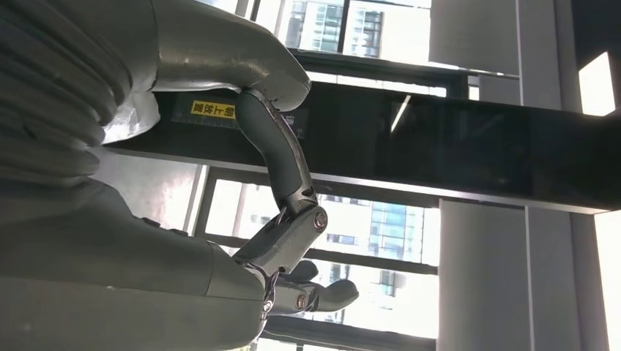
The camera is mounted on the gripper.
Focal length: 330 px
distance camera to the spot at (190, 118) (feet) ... 1.5
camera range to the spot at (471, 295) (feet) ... 7.3
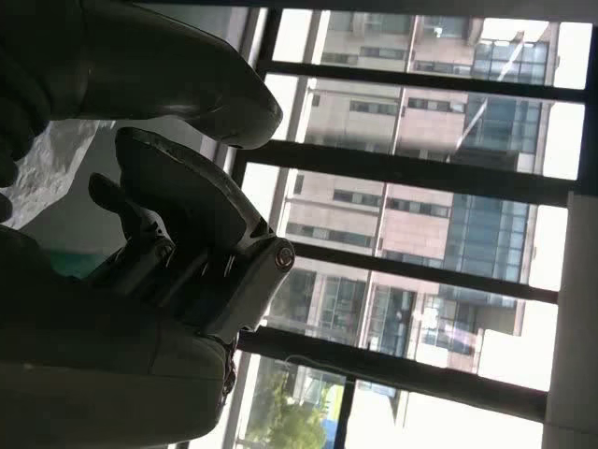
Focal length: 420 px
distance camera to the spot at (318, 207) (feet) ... 8.4
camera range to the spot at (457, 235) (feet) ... 7.9
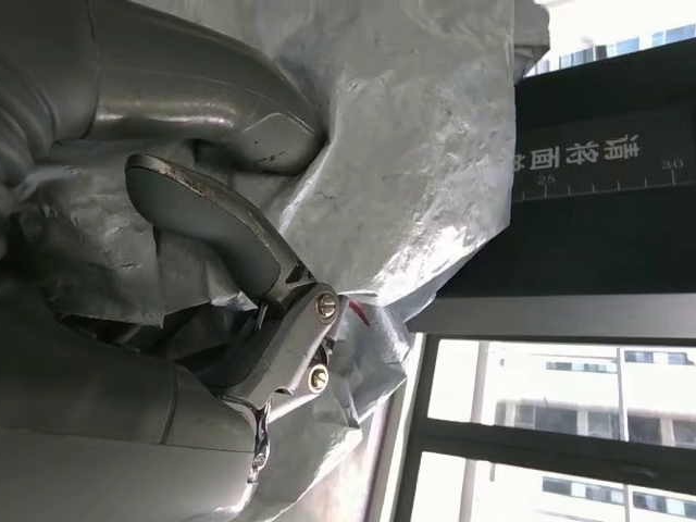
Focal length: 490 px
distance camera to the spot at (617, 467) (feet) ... 6.4
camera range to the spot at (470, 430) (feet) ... 7.2
